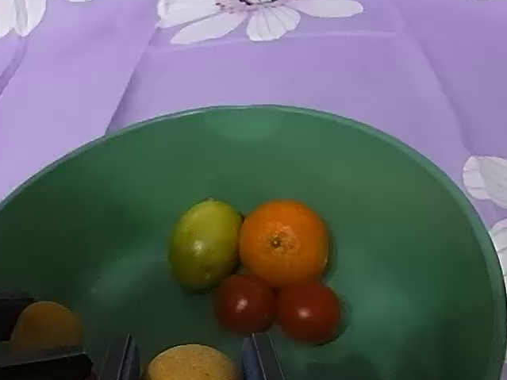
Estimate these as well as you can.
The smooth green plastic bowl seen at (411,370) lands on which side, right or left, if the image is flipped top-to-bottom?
Right
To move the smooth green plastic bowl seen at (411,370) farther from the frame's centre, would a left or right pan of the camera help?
Left
